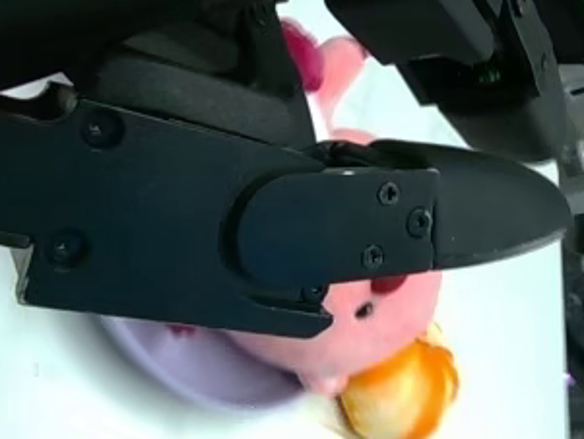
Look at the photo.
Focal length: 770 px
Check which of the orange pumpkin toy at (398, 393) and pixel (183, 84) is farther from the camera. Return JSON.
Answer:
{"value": "orange pumpkin toy at (398, 393)"}
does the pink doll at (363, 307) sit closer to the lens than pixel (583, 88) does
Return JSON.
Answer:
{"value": true}
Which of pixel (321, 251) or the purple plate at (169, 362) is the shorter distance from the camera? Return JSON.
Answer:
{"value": "pixel (321, 251)"}
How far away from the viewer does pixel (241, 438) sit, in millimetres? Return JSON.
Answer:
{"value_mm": 409}
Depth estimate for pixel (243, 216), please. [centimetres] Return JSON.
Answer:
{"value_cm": 10.0}
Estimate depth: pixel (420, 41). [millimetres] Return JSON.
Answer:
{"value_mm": 128}
